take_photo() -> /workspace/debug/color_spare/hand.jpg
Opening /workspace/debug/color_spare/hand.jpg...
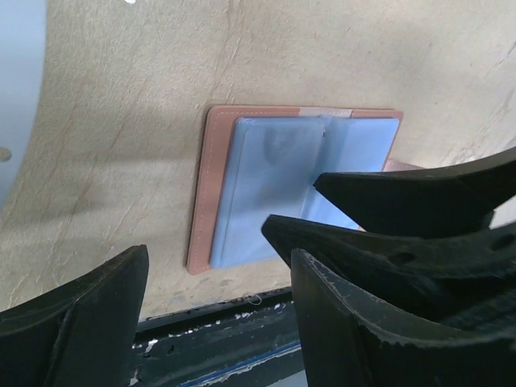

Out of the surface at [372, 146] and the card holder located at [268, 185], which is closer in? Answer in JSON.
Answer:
{"answer": "card holder located at [268, 185]"}
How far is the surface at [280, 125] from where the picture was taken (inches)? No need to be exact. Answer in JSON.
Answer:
{"answer_in": 7}
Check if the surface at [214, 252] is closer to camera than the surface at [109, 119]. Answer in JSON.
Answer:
{"answer": false}
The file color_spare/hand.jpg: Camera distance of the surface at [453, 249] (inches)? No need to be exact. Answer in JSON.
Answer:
{"answer_in": 5}
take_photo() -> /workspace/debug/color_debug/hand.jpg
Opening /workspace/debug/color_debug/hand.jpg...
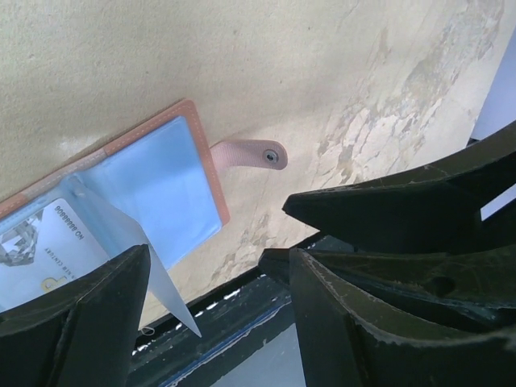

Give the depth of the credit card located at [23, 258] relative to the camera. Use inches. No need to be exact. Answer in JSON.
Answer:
{"answer_in": 7}
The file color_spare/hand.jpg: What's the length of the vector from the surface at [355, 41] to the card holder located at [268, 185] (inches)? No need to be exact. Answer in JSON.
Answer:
{"answer_in": 4}
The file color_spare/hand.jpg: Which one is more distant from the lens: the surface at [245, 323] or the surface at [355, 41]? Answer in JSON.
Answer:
{"answer": "surface at [245, 323]"}
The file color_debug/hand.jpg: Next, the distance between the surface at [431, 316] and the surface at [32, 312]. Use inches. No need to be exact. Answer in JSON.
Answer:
{"answer_in": 5}
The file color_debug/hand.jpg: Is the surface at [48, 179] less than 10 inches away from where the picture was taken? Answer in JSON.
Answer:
{"answer": true}
